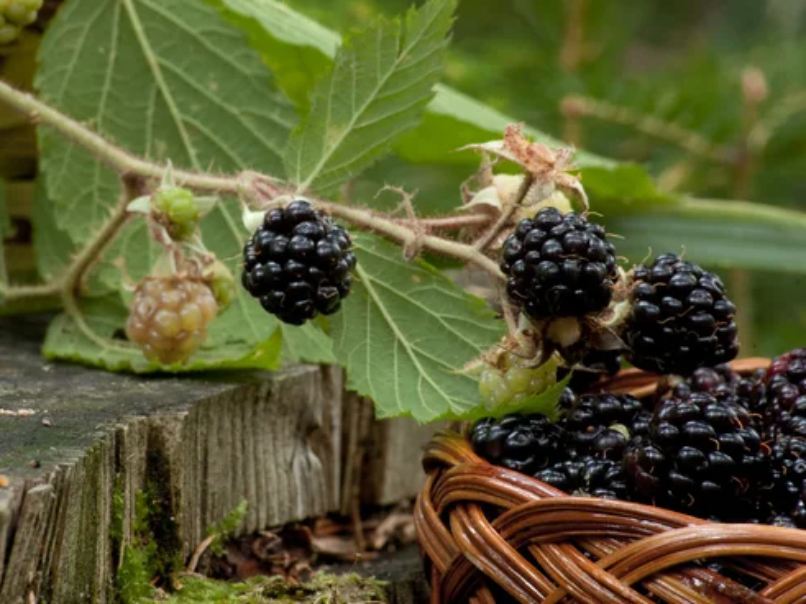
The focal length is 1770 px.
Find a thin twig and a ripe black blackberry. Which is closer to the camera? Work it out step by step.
Thin twig: pixel (151, 168), depth ≈ 31.5 cm
Ripe black blackberry: pixel (696, 455), depth ≈ 27.0 cm
Comparison: 27.0 < 31.5
Answer: ripe black blackberry
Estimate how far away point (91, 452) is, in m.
0.276
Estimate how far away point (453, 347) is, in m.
0.312
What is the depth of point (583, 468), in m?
0.284
